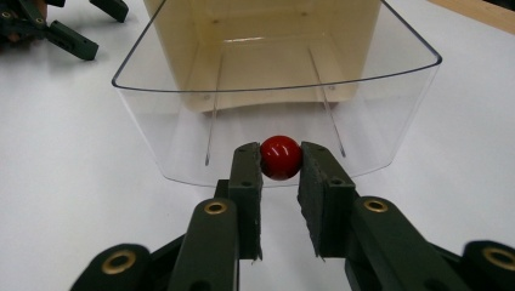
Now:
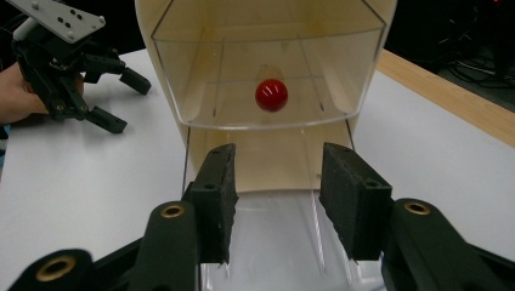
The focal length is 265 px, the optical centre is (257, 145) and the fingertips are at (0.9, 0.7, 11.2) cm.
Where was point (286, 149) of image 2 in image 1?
[289, 62]
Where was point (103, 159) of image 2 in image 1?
[73, 88]
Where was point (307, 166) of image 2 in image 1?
[317, 77]
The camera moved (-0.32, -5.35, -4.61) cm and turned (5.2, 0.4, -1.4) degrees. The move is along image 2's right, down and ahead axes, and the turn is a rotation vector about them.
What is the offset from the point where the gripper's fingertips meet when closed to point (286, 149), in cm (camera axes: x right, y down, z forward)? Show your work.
Same point in image 1: (289, 62)
Lens distortion: small
Corrected for the turn = (289, 62) rotated by (-5.2, -0.4, 1.4) degrees = (288, 89)
Parallax in y = 89 − 149 = -60 px
Pixels from centre = 89 − 145 = -56 px
Depth = (focal length × move down − pixels from centre × move ahead) / parallax = (265 × (-5.35) − (-56) × (-4.61)) / (-60) = (-1417.75 − 258.16) / (-60) = -1675.91 / (-60) = 27.9 cm
Right of the camera = (x − centre x) × depth / focal length = (286 − 257) × 27.9 / 265 = 3.1 cm
Down from the camera = (y − centre y) × depth / focal length = (149 − 145) × 27.9 / 265 = 0.4 cm
Offset = (right, down, depth) − fingertips = (3.1, 0.4, 27.9) − (0.9, 0.7, 11.2) = (2.2, -0.3, 16.7) cm
Is that point where the fingertips would close? no
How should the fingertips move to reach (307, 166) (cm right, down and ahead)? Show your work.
Same point in image 1: (317, 77)
Lens distortion: small
Corrected for the turn = (317, 77) rotated by (-5.2, -0.4, 1.4) degrees = (315, 104)
Parallax in y = 104 − 166 = -62 px
Pixels from centre = 104 − 145 = -41 px
Depth = (focal length × move down − pixels from centre × move ahead) / parallax = (265 × (-5.35) − (-41) × (-4.61)) / (-62) = (-1417.75 − 189.01) / (-62) = -1606.76 / (-62) = 25.9 cm
Right of the camera = (x − centre x) × depth / focal length = (307 − 257) × 25.9 / 265 = 4.9 cm
Down from the camera = (y − centre y) × depth / focal length = (166 − 145) × 25.9 / 265 = 2.1 cm
Offset = (right, down, depth) − fingertips = (4.9, 2.1, 25.9) − (0.9, 0.7, 11.2) = (4.0, 1.4, 14.7) cm
Is that point where the fingertips would close? no
